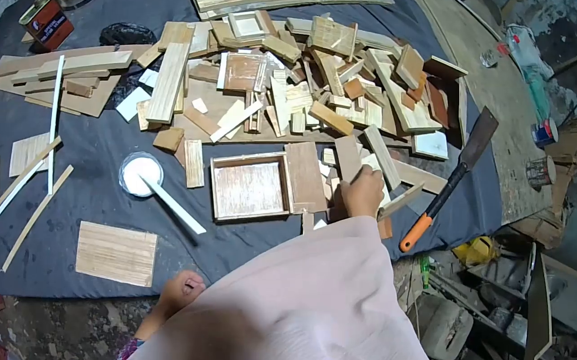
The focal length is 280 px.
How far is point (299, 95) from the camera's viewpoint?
23.49 inches

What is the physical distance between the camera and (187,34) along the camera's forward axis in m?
0.599

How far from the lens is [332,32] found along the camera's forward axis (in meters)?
0.549

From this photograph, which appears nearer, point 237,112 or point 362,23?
point 237,112

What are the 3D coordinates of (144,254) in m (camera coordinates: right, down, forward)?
(-0.293, 0.151, 0.494)

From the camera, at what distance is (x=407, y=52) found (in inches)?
23.72

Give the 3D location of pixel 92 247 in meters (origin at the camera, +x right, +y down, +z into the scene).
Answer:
(-0.415, 0.139, 0.467)

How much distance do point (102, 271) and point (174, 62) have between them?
49.2cm

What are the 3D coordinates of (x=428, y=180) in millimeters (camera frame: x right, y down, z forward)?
(363, -7, 644)

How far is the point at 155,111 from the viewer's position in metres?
0.505

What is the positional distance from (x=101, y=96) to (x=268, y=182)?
0.463 m

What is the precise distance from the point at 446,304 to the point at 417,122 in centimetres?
101.0

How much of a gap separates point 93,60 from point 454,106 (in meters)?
1.009

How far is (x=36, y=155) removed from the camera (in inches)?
18.41

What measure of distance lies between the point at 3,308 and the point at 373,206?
2128mm

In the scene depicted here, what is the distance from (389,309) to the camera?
1.149 feet

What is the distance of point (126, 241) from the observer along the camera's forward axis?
1.607 ft

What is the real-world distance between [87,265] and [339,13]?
98.1 cm

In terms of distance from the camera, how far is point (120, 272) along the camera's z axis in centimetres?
47.6

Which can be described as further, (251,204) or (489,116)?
(489,116)

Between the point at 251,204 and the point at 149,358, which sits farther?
the point at 251,204

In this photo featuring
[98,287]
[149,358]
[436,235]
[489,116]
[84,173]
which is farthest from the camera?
[489,116]

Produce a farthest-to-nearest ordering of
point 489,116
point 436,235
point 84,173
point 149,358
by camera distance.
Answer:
point 489,116 > point 436,235 > point 84,173 > point 149,358
